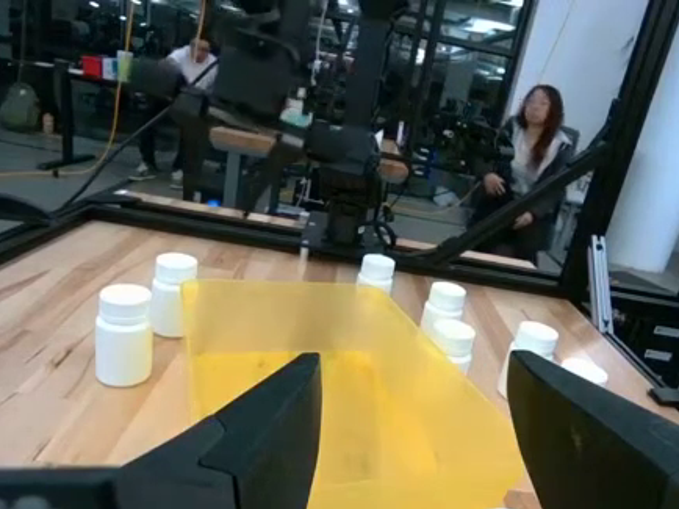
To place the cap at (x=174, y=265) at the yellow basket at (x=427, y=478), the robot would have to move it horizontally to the right in the image.
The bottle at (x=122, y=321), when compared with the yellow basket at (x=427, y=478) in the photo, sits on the left.
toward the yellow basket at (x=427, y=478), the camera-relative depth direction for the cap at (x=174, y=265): closer
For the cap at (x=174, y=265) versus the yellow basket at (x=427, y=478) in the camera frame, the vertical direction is up.
